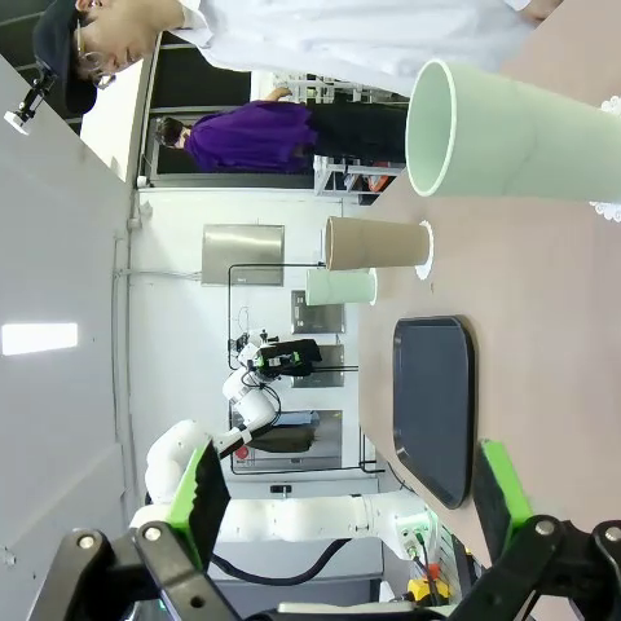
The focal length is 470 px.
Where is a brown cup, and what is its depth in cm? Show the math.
Location: (357, 245)
Opposite edges: (377, 221), (377, 267)
Size in pixels = 267 − 221 = 46 px
Real size ≈ 7.1 cm
Depth = focal length × real size / size in pixels = 470 × 7.1 / 46 = 72.5 cm
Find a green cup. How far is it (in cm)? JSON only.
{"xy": [329, 287], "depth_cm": 107.3}
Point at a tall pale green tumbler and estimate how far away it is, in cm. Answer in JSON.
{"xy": [487, 135], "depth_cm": 23.1}
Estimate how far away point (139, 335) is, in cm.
435.9
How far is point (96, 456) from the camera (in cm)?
342.0
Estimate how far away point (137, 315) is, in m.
4.385
